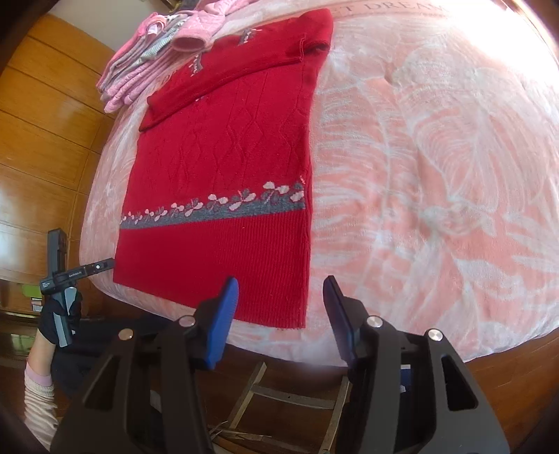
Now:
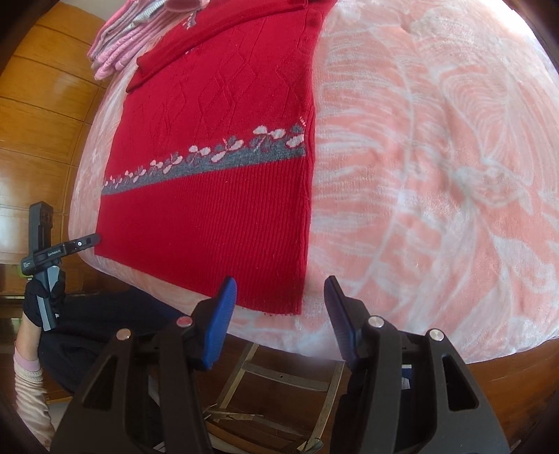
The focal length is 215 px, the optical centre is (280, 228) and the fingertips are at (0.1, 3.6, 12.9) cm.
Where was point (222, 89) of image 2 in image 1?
[234, 144]
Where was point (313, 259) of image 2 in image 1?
[313, 287]
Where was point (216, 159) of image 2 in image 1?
[233, 208]
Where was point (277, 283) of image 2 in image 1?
[287, 305]
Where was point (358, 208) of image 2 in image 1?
[346, 247]
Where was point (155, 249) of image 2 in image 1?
[180, 281]
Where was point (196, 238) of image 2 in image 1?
[218, 272]
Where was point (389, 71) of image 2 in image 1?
[372, 128]
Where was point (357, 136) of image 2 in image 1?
[345, 190]
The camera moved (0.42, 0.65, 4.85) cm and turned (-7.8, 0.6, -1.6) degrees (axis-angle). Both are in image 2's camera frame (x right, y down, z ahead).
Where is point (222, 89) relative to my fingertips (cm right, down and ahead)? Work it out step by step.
Match in image 1: (234, 144)
Lens distortion: too large to triangulate
Depth by eye ≈ 18.8 cm
Right of the camera ≈ -6.2 cm
Down from the camera ≈ -14.8 cm
From the fingertips = (right, down, depth) − fingertips = (-6.2, -14.8, 18.8) − (0.1, 3.6, 12.9) = (-6.3, -18.4, 5.9) cm
Is that point where the fingertips would close? no
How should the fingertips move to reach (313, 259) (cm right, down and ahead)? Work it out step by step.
Match in image 1: (313, 287)
Lens distortion: small
Without the rotation = (313, 287) rotated by (7.8, -0.6, 1.6) degrees = (309, 257)
Disparity in x = 309 − 313 = -4 px, too small to triangulate
Depth by eye ≈ 13.9 cm
Right of the camera = (x − centre x) × depth ÷ focal length = (313 − 280) × 13.9 ÷ 215 = 2.1 cm
Down from the camera = (y − centre y) × depth ÷ focal length = (259 − 228) × 13.9 ÷ 215 = 2.0 cm
From the fingertips = (right, down, depth) − fingertips = (2.1, 2.0, 13.9) − (0.1, 3.6, 12.9) = (2.0, -1.6, 1.0) cm
Is that point where the fingertips would close? maybe
